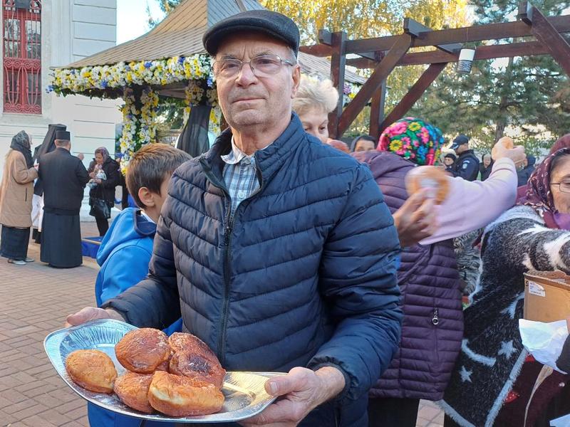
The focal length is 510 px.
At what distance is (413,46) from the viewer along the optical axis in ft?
25.3

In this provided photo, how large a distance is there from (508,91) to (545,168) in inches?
646

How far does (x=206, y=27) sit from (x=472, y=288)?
23.3ft

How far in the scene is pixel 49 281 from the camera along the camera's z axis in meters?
7.33

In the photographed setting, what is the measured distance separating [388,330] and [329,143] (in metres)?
1.65

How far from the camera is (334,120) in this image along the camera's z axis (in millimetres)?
8352

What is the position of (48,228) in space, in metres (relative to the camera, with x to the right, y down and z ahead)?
(-3.76, 0.23, 8.08)

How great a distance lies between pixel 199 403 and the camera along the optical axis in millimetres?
1191

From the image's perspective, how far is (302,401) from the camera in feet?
3.76

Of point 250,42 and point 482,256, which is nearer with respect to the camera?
point 250,42

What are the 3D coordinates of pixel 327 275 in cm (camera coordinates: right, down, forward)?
(12, 18, 145)

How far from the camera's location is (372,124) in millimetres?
9078

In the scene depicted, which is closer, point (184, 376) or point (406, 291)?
point (184, 376)

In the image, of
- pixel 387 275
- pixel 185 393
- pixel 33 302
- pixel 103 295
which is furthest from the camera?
pixel 33 302

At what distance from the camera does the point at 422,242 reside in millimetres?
2180

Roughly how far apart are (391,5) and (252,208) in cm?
2122

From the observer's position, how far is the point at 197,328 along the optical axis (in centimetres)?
150

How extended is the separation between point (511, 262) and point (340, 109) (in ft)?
21.7

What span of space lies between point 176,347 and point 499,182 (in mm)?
1641

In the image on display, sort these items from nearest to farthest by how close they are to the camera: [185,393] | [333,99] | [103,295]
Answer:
[185,393], [103,295], [333,99]

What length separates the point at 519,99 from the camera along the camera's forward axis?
16.7 meters

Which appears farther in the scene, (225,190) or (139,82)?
(139,82)

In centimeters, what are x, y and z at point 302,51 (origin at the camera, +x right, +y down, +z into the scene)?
(30, -280, 880)
